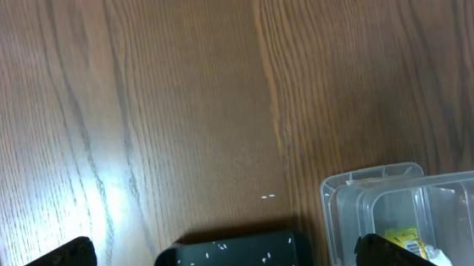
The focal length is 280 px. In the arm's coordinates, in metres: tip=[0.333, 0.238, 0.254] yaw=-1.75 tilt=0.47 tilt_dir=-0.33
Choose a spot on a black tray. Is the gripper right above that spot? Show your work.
Black tray: pixel (237, 254)
Going straight down, the gripper lands at: (207, 181)
Offset right in the picture: about 0.040 m
Offset up in the picture: about -0.096 m
Picture right, in the arm's axes = (cos(yaw), sin(yaw)) = (cos(-1.75), sin(-1.75)) = (-0.178, -0.984)
Picture up, in the arm's axes = (-sin(yaw), cos(yaw)) = (0.984, -0.178)
Move = offset right * picture right + offset up * picture up = 0.040 * (-0.178, -0.984) + (-0.096) * (0.984, -0.178) = (-0.102, -0.022) m
Target = tip + move = (0.333, 0.238) + (-0.102, -0.022) = (0.231, 0.216) m
Length of the move = sqrt((-0.102)^2 + (-0.022)^2) = 0.104 m
Lined up (within 0.02 m)? 0.104 >= 0.02, so no
